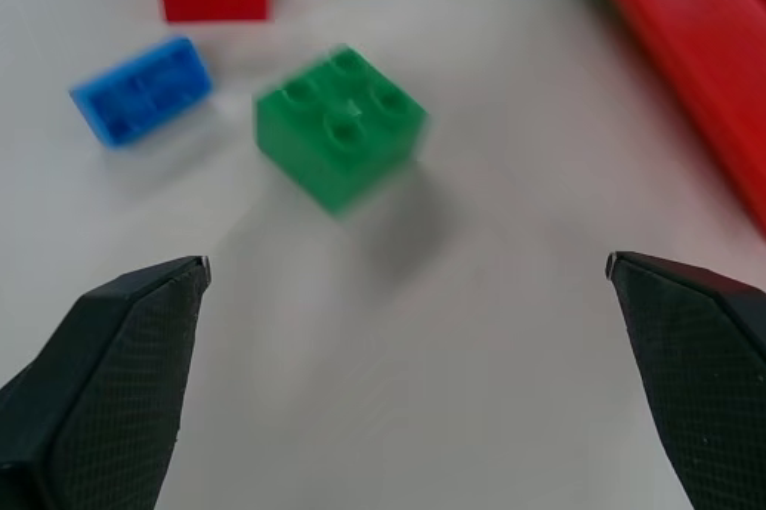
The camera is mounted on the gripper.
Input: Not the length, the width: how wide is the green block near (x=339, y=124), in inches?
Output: About 1.5 in
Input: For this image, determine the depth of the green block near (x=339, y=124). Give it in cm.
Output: About 15.1 cm
